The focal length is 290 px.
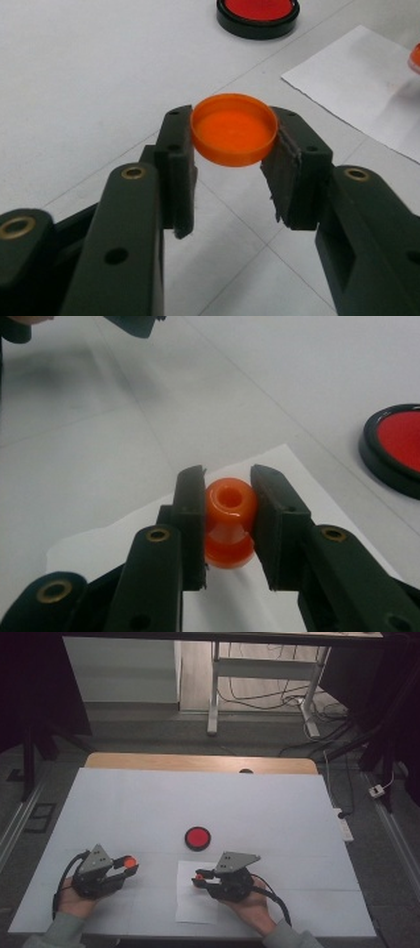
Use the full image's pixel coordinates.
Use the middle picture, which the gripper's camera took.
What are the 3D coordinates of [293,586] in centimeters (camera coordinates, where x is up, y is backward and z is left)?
(-2.8, -7.1, -2.1)

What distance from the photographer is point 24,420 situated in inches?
8.74

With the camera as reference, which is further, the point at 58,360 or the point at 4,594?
the point at 58,360

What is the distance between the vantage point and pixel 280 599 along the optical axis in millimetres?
126

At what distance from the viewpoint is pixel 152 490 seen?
0.555 feet

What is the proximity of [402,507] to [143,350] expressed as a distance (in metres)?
0.253

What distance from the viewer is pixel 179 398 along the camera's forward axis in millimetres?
227

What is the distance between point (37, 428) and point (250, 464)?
0.164 m

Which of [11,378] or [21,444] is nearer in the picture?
[21,444]

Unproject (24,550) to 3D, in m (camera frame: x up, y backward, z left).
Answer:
(-0.041, -0.149, 0.099)

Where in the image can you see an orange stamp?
[229,520]

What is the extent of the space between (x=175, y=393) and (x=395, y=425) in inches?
6.14

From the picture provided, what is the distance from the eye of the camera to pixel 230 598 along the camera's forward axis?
0.417ft

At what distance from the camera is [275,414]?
206 millimetres

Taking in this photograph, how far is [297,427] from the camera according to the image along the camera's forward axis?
19.6cm

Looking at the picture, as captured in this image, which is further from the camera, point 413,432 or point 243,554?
point 413,432

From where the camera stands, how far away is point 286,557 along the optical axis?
0.227ft

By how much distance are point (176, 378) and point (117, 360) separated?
0.072 meters
